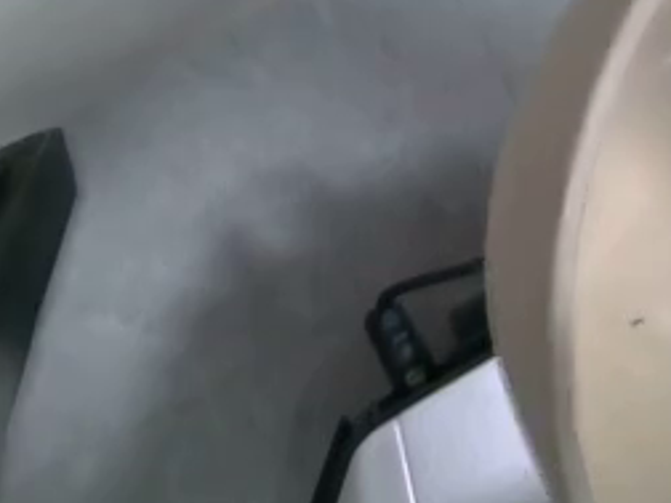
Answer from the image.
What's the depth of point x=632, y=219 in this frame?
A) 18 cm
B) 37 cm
A
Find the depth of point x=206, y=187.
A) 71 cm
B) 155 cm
A
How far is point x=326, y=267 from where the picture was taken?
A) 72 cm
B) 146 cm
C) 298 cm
A
